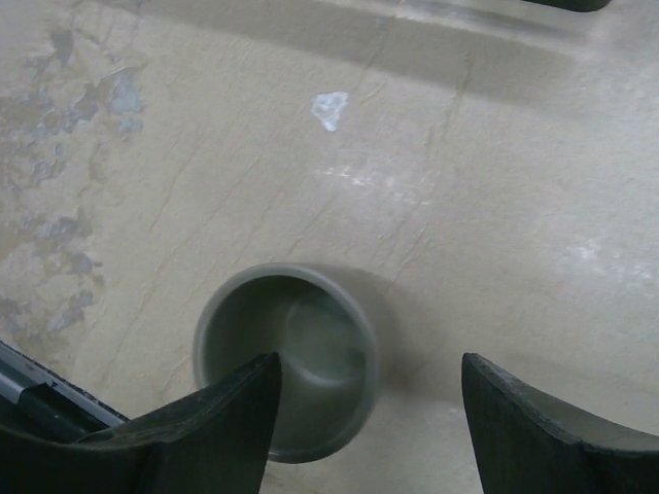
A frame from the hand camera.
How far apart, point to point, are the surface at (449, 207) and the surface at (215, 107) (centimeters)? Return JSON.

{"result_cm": 12.0}

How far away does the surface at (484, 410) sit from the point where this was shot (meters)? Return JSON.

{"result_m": 0.114}

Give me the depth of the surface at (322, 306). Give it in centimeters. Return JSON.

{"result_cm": 19.3}

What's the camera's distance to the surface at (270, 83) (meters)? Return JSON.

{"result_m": 0.207}

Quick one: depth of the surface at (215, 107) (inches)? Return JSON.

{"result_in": 8.6}

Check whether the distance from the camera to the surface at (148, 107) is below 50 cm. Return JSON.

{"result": true}

